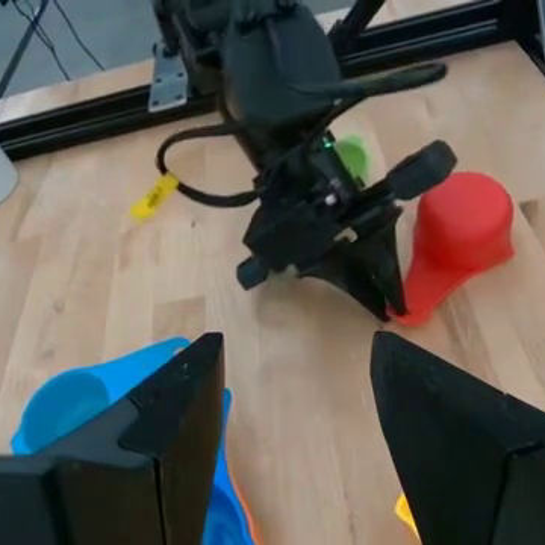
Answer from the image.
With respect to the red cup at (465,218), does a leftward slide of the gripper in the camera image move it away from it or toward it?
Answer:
Away from it.
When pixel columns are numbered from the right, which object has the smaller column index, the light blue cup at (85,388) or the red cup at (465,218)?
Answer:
The red cup.
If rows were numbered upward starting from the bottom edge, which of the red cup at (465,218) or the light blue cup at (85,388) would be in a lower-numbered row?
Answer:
The light blue cup.
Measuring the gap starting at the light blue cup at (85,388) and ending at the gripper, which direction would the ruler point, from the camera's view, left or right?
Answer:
Right.
